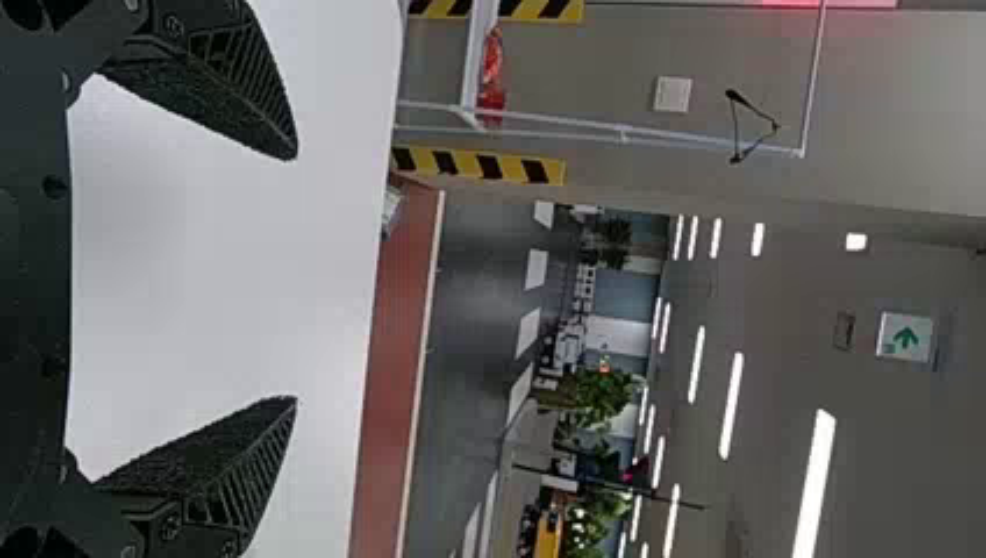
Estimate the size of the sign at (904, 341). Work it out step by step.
Actual size ≈ 23.3 cm
Endpoints: (902, 360), (908, 314)
Size in pixels = √((908 - 902)² + (360 - 314)²) = 46 px
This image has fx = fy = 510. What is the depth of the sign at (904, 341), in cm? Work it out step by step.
Distance from the camera = focal length · actual size / size in pixels = 510 · 23.3 / 46 = 258.3 cm
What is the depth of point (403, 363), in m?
2.96
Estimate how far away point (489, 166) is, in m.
2.03
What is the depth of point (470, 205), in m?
3.82
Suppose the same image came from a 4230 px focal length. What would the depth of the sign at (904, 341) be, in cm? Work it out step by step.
Distance from the camera = focal length · actual size / size in pixels = 4230 · 23.3 / 46 = 2142.6 cm
